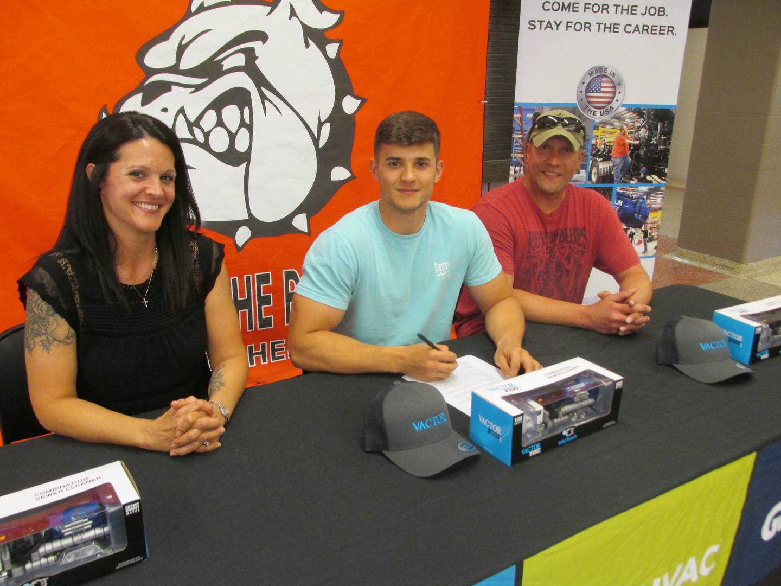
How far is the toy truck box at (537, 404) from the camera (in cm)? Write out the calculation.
Opposite edges: (469, 437), (624, 378)
Actual span ≈ 29.7 cm
Span in pixels = √((624 − 469)² + (437 − 378)²) = 166 px
Focal length ≈ 590 px
Depth = focal length × actual span / span in pixels = 590 × 29.7 / 166 = 105.6 cm
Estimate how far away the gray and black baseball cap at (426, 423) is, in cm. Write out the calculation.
Opposite edges: (382, 391), (437, 475)
Actual span ≈ 17.4 cm
Span in pixels = √((437 − 382)² + (475 − 391)²) = 100 px
Depth = focal length × actual span / span in pixels = 590 × 17.4 / 100 = 102.7 cm
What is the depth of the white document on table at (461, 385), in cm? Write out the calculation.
Opposite edges: (488, 363), (448, 404)
Actual span ≈ 12.8 cm
Span in pixels = √((488 − 448)² + (404 − 363)²) = 57 px
Depth = focal length × actual span / span in pixels = 590 × 12.8 / 57 = 132.5 cm
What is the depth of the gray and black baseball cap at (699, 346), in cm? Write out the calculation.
Opposite edges: (661, 331), (752, 373)
Actual span ≈ 22.8 cm
Span in pixels = √((752 − 661)² + (373 − 331)²) = 100 px
Depth = focal length × actual span / span in pixels = 590 × 22.8 / 100 = 134.5 cm
